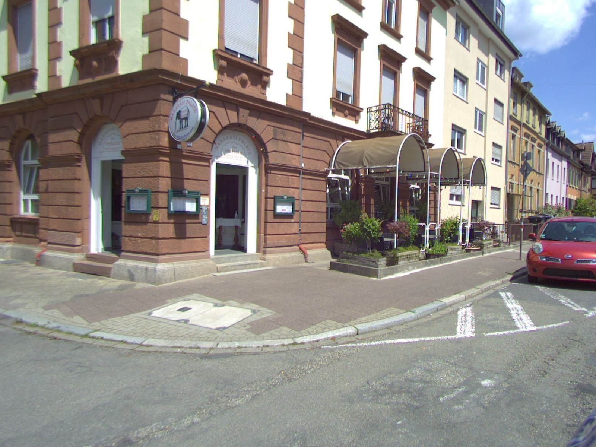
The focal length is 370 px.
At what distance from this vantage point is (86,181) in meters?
9.27

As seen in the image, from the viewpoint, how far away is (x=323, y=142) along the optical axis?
11.4 metres

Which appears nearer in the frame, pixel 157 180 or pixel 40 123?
pixel 157 180

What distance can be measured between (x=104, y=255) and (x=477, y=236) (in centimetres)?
1439

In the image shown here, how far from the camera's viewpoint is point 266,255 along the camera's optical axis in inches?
383

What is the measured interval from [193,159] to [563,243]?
8.39 metres

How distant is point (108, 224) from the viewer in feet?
32.5

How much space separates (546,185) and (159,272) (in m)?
35.5

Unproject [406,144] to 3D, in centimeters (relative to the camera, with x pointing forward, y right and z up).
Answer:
(1112, 332, 232)

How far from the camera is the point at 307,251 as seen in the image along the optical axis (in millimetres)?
10711

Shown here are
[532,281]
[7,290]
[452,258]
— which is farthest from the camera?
[452,258]

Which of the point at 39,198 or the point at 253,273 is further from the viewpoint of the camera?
the point at 39,198

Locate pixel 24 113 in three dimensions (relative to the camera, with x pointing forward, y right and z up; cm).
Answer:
(1041, -747, 288)

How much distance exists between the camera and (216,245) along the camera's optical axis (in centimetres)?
1075

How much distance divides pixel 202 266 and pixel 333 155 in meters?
6.55

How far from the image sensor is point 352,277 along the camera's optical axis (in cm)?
826

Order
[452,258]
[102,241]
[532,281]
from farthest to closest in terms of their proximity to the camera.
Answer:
[452,258] → [102,241] → [532,281]

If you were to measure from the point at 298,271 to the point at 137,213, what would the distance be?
376cm

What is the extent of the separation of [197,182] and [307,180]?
12.0 feet

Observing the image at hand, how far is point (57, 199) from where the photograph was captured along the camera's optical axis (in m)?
9.47

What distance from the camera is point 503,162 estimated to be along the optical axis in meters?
24.1

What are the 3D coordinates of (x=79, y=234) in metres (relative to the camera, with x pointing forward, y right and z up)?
(9.27, -5.32, -0.27)

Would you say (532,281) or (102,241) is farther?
(102,241)
